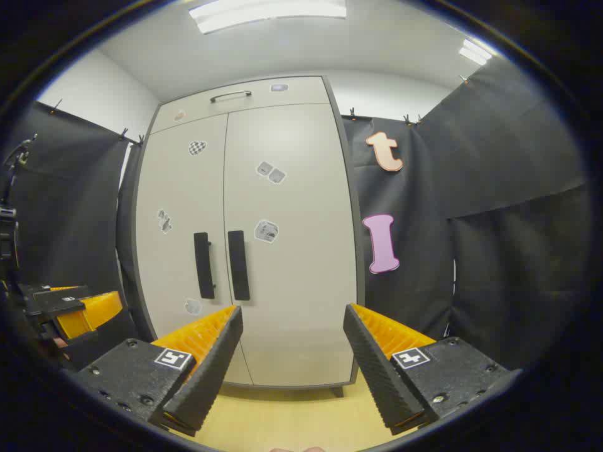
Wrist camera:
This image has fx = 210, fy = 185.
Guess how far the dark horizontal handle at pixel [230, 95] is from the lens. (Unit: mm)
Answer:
421mm
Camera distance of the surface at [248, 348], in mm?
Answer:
360mm
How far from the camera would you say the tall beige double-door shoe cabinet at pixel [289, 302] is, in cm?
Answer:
36.8cm
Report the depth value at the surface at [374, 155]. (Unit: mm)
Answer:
975mm
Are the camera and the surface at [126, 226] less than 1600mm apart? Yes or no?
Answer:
Yes
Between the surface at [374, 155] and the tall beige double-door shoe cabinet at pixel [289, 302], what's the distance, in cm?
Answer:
95.0cm
